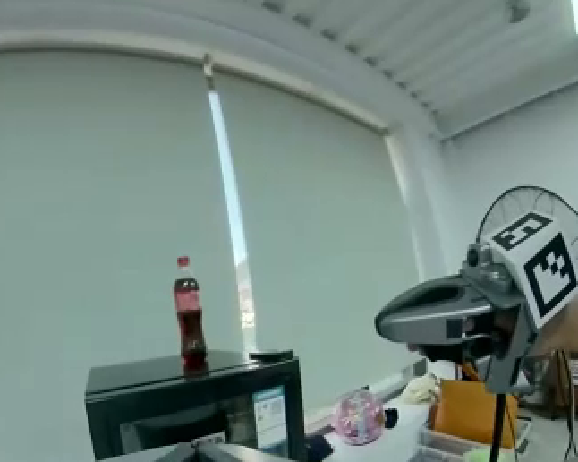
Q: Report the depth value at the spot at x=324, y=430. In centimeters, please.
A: 126.3 cm
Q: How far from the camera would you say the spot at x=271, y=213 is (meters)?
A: 1.426 m
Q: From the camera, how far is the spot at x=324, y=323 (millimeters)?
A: 1462 mm
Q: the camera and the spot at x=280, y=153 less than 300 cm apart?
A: Yes
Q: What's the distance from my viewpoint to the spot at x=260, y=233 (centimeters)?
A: 134.1 cm
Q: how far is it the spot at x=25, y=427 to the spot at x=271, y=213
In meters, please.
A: 1.425 m
